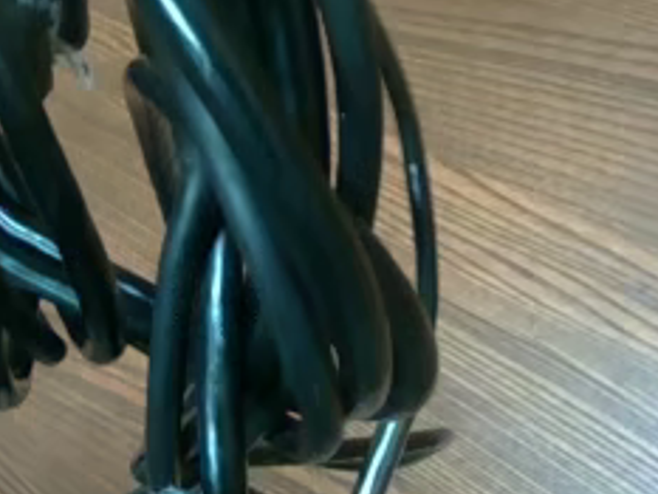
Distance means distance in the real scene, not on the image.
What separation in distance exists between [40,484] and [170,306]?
1.506 feet

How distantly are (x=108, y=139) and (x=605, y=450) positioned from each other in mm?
370

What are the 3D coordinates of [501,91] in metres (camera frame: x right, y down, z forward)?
(0.099, -0.091, 0.540)

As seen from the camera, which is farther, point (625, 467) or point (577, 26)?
point (577, 26)

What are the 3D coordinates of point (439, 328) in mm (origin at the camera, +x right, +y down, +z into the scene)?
(56, 42, 485)

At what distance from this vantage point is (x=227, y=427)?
0.094 meters

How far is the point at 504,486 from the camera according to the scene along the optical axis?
17.37 inches

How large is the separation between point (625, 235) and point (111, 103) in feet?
1.153

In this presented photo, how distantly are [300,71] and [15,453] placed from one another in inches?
19.23

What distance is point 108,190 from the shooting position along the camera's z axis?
0.594m

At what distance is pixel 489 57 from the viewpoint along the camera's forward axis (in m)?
0.554

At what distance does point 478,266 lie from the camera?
49.5 centimetres

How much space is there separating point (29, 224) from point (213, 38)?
4.6 centimetres

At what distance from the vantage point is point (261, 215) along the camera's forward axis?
8.6 cm

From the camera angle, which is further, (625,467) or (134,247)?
(134,247)

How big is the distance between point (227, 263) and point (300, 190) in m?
0.012

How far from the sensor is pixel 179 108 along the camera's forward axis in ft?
0.275

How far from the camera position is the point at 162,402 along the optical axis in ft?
0.327

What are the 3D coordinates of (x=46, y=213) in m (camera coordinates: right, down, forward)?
(-0.035, -0.004, 0.112)

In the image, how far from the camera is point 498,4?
56.9 cm
